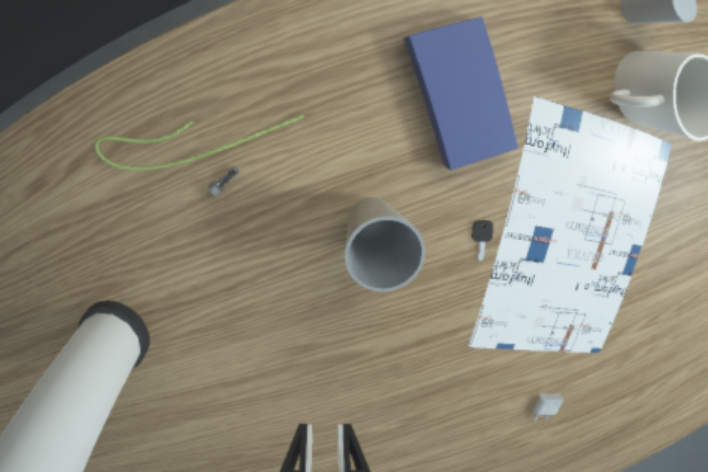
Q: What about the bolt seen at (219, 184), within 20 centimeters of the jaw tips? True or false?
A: False.
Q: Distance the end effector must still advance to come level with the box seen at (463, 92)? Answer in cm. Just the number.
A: 29.5
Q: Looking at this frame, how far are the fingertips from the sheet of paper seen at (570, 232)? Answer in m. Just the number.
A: 0.433
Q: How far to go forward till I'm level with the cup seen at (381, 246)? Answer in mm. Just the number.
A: 300
